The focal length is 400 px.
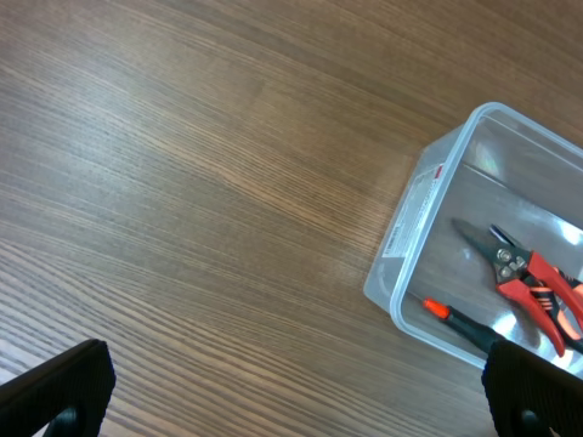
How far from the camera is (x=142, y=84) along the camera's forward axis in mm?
347

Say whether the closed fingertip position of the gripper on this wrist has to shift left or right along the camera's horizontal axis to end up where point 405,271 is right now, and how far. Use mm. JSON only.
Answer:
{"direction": "right", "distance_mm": 78}

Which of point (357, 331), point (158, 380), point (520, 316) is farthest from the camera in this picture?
point (520, 316)

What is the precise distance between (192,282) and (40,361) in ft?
0.445

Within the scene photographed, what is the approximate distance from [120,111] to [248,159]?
0.382 ft

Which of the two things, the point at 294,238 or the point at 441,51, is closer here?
the point at 294,238

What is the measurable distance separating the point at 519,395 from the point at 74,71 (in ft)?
1.262

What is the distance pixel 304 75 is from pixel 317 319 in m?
0.227

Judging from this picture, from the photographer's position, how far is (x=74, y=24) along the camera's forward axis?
0.342 meters

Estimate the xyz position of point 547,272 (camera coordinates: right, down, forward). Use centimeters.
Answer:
(24.3, 5.1, 36.6)

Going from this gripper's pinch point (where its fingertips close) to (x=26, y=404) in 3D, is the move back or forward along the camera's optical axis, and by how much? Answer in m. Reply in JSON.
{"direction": "back", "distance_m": 0.027}

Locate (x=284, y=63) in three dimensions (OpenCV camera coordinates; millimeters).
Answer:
(-6, -144, 367)

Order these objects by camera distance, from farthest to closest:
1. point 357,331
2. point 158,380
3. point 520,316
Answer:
1. point 520,316
2. point 357,331
3. point 158,380

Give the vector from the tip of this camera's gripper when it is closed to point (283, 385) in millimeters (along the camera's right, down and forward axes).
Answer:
(-8, 116, 258)

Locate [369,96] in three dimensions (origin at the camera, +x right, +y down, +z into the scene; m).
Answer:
(0.076, -0.117, 0.378)

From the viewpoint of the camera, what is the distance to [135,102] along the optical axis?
0.346 meters

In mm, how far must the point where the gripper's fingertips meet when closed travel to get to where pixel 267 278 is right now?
262

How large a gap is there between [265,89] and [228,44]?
0.052 meters

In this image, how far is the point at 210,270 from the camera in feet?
1.141

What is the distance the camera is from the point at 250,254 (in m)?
0.354

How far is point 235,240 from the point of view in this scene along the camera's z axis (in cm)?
35.2

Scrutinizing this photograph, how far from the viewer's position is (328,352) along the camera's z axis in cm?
36.0

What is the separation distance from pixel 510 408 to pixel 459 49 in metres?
0.398

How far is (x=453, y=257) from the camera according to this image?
381 mm

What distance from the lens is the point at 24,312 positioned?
324mm

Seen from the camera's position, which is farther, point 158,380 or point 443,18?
point 443,18
